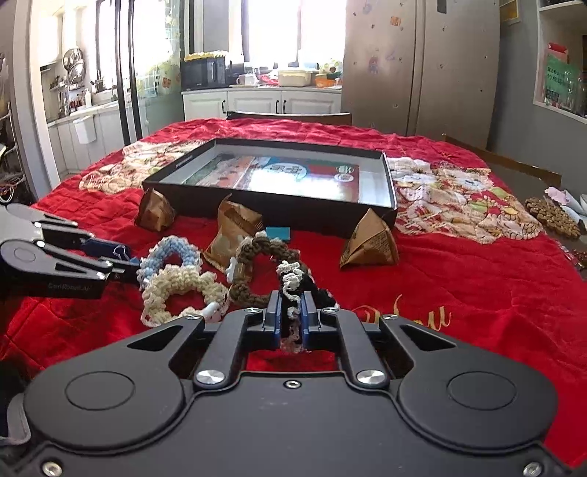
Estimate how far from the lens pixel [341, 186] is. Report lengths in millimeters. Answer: 391 mm
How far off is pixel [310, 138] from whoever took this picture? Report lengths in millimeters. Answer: 617 mm
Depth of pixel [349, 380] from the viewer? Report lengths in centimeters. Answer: 5.6 cm
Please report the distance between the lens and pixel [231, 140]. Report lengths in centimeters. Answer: 49.5 cm
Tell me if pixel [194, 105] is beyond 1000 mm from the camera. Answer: yes
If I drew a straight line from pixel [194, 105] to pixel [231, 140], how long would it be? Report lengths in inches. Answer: 75.5 in
